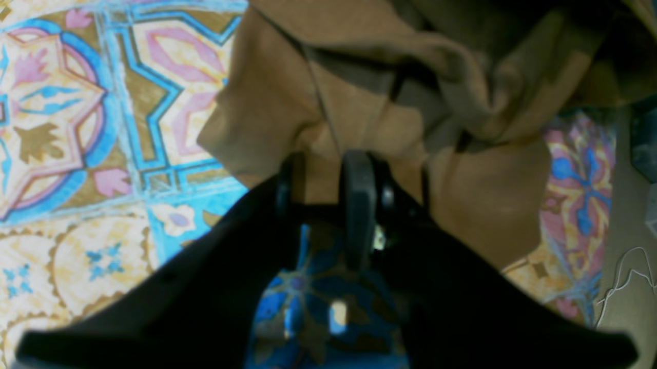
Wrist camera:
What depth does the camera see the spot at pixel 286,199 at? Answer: 85 millimetres
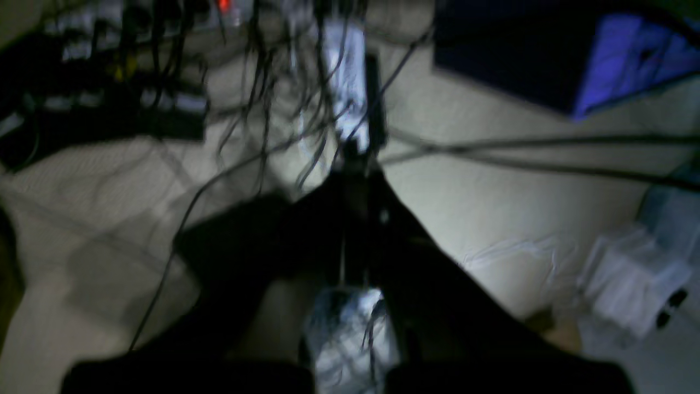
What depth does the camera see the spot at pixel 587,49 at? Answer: 126 millimetres
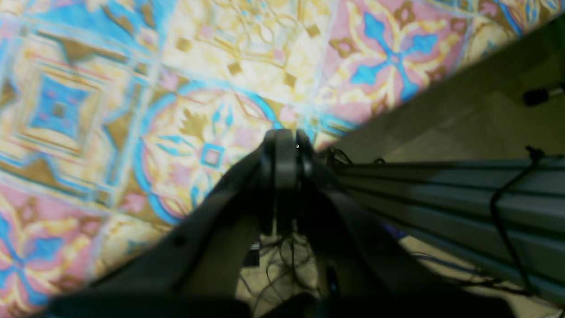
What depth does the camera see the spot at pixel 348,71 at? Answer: 152 millimetres
